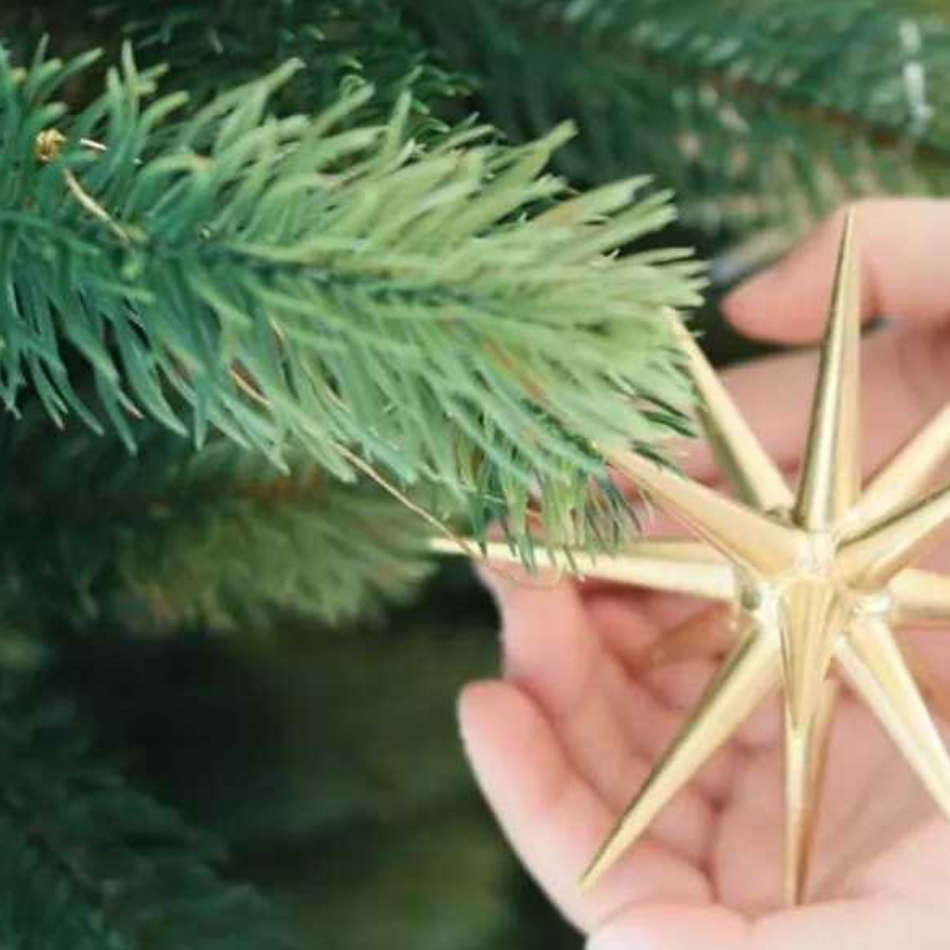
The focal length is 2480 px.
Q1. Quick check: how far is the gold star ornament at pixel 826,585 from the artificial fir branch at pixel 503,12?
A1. ~10.6 centimetres

